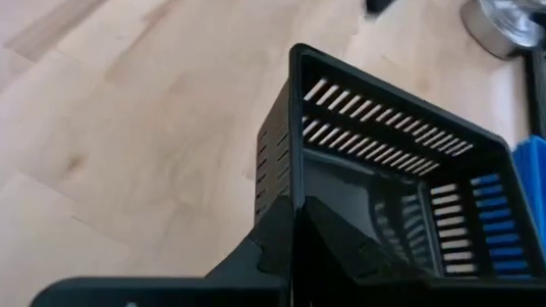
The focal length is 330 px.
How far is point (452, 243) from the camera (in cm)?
18.9
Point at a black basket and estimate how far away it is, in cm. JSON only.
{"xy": [364, 149], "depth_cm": 18.5}
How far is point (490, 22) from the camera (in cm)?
50.3
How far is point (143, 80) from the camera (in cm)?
28.3
